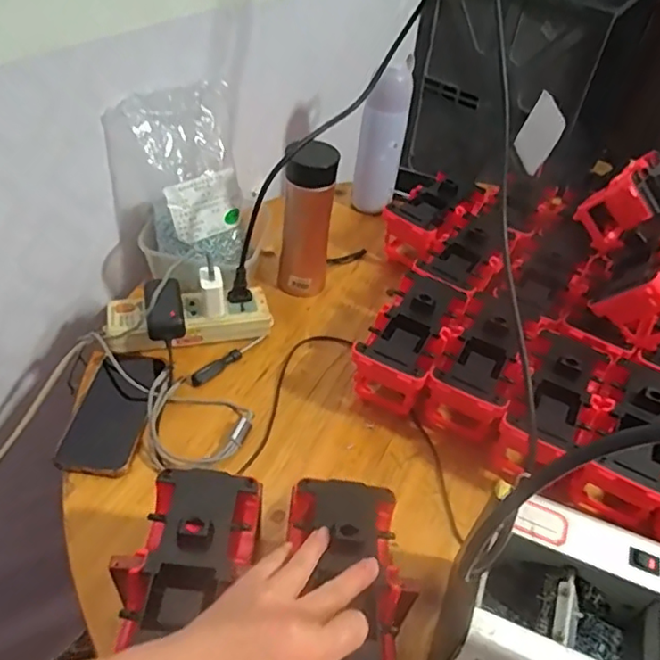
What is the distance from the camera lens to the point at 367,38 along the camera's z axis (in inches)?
38.68

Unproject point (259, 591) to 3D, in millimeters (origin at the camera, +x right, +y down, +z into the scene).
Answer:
(-41, 154, 351)

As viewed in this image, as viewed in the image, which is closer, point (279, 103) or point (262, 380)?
point (262, 380)

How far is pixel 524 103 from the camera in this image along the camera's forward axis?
1144 mm

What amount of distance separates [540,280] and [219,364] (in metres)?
0.396

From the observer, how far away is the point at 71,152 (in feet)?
2.090

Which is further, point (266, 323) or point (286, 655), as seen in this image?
point (266, 323)

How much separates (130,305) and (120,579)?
356 millimetres

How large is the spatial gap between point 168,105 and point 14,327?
312 mm

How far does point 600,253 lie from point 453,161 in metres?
0.601

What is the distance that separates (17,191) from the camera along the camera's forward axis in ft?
1.995

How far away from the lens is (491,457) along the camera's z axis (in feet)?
1.991

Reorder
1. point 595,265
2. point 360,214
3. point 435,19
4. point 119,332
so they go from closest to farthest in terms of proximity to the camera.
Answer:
point 119,332, point 595,265, point 360,214, point 435,19

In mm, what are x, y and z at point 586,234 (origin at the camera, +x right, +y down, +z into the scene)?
(341, -128, 792)

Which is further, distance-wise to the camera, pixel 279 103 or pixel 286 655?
pixel 279 103

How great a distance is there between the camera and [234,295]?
0.713 metres

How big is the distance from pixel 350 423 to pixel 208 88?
0.434 m

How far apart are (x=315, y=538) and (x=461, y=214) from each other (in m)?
0.535

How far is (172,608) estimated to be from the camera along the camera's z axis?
0.399 metres

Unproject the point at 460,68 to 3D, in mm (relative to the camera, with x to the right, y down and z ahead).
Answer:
(263, -526, 1197)

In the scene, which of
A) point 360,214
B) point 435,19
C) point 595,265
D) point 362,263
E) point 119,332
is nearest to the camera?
point 119,332

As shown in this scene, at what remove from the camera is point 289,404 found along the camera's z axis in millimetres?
662

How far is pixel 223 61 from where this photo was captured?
0.769 m
